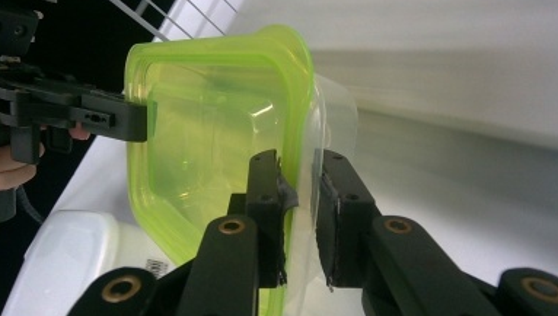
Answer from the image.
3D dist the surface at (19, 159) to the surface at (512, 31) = 27.8 centimeters.
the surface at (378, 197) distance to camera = 16.5 centimeters.
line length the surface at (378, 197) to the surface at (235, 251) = 12.0 centimeters.
